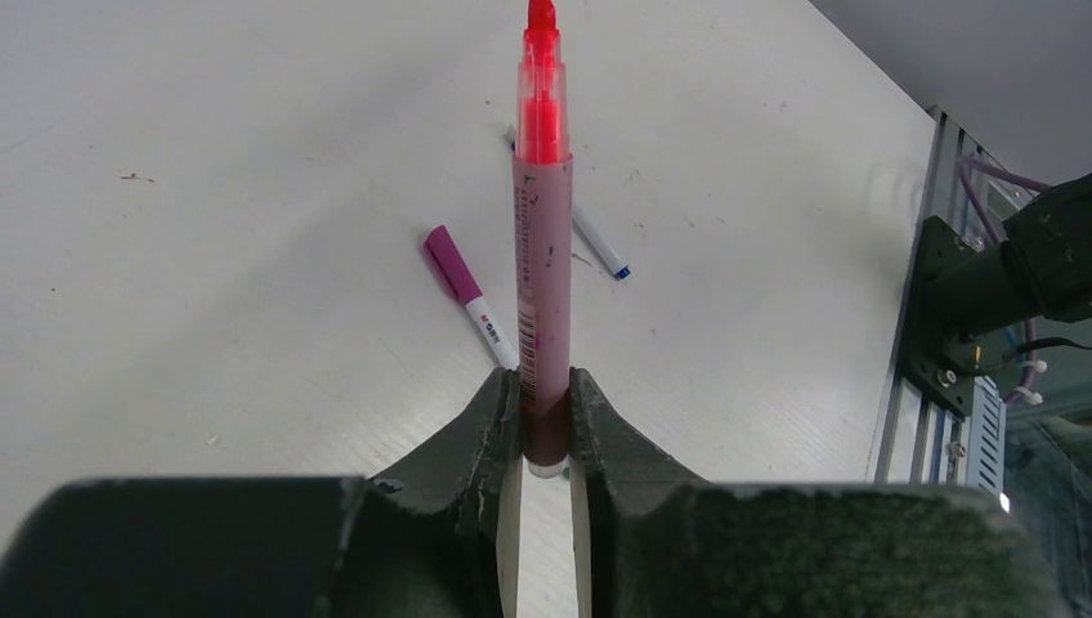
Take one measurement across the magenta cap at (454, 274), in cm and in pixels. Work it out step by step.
Physical size ≈ 3.9 cm
Opposite edges: (431, 231), (469, 300)
Size in the image = √((469 − 431)² + (300 − 231)²) = 79 px
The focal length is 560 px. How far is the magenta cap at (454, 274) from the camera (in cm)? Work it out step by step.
Depth = focal length × physical size / size in the image = 560 × 3.9 / 79 = 27.6 cm
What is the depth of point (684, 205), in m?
0.377
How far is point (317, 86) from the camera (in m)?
0.289
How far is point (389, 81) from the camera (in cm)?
31.0
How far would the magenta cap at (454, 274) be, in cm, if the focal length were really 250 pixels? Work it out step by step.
Depth = focal length × physical size / size in the image = 250 × 3.9 / 79 = 12.3 cm
